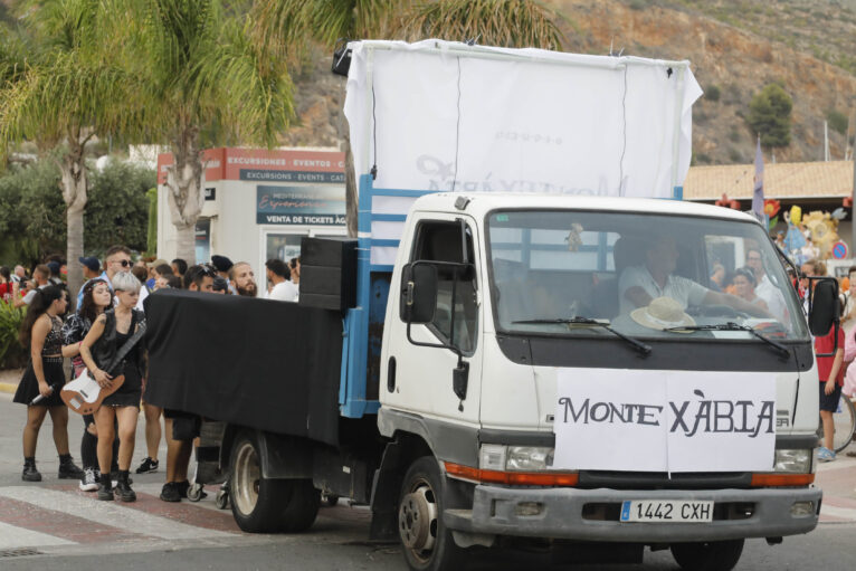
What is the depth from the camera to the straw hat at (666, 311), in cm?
707.0
